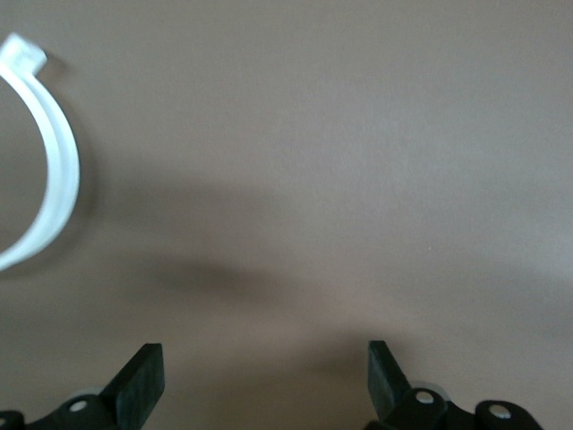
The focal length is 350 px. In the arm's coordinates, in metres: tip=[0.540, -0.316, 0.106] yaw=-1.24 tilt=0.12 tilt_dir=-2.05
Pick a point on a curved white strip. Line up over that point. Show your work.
Curved white strip: pixel (22, 58)
Going straight down, the gripper lands at: (264, 275)
Error right in the picture ~ -0.151 m
Error up in the picture ~ 0.155 m
Picture right, in the arm's axes = (cos(yaw), sin(yaw)) = (cos(-1.24), sin(-1.24)) = (0.325, -0.946)
Picture up, in the arm's axes = (-sin(yaw), cos(yaw)) = (0.946, 0.325)
Move = error right * picture right + error up * picture up = -0.151 * (0.325, -0.946) + 0.155 * (0.946, 0.325) = (0.098, 0.193) m
New position = tip + move = (0.540, -0.316) + (0.098, 0.193) = (0.638, -0.123) m
Distance to move = sqrt(0.098**2 + 0.193**2) = 0.216 m
Already lined up (within 0.02 m)? 0.216 >= 0.02, so no
